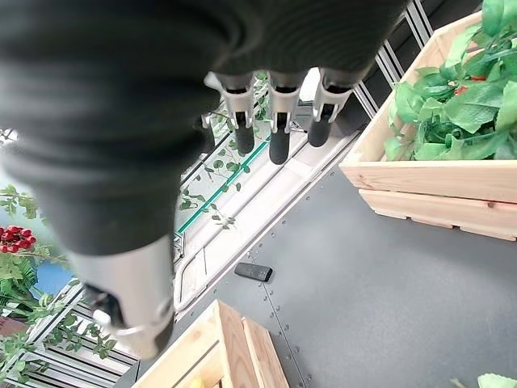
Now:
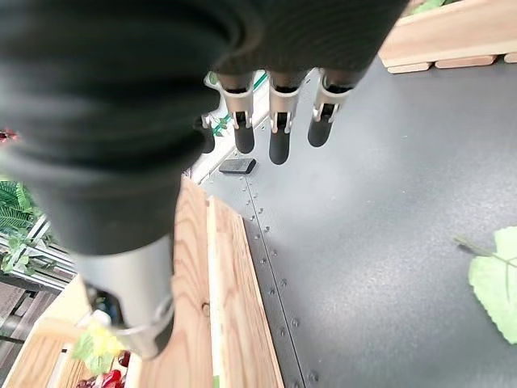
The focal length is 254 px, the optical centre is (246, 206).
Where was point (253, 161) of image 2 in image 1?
[270, 270]
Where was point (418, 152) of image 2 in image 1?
[412, 295]
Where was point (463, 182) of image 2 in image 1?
[450, 329]
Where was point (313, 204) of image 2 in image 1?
[336, 329]
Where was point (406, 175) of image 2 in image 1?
[408, 314]
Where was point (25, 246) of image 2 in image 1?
[24, 351]
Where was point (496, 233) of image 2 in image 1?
[478, 378]
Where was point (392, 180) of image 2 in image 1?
[398, 317]
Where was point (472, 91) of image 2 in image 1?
[441, 249]
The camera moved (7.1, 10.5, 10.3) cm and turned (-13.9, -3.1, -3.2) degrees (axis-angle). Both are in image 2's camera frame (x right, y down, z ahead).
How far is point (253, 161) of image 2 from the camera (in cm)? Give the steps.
In image 1: (270, 270)
Lens distortion: small
Without the rotation = (270, 270) rotated by (13.9, 3.1, 3.2) degrees = (281, 209)
Shift in y = 209 - 161 = 48 px
Pixels from centre = 209 - 206 = 3 px
Depth = (focal length × move down - pixels from centre × move ahead) / shift = (254 × 10.5 - 3 × 10.3) / 48 = (2667 - 30.9) / 48 = 2636.1 / 48 = 54.9 cm
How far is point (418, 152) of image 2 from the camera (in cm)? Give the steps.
In image 1: (412, 295)
Lens distortion: small
Without the rotation = (412, 295) rotated by (13.9, 3.1, 3.2) degrees = (418, 241)
Shift in y = 241 - 152 = 89 px
Pixels from centre = 241 - 206 = 35 px
Depth = (focal length × move down - pixels from centre × move ahead) / shift = (254 × 10.5 - 35 × 10.3) / 89 = (2667 - 360.5) / 89 = 2306.5 / 89 = 25.9 cm
